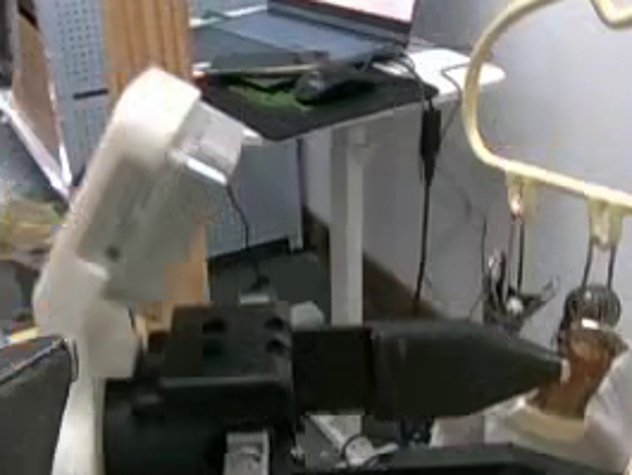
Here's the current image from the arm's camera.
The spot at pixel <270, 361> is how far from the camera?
Around 20.1 cm
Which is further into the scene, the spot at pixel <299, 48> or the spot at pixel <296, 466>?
The spot at pixel <299, 48>
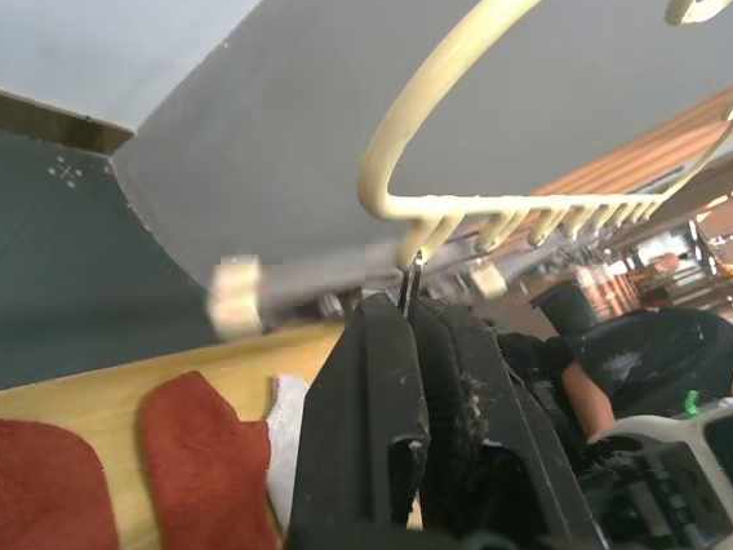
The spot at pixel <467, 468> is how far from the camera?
Around 6.3 cm
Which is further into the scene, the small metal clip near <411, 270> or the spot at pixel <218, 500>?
The spot at pixel <218, 500>
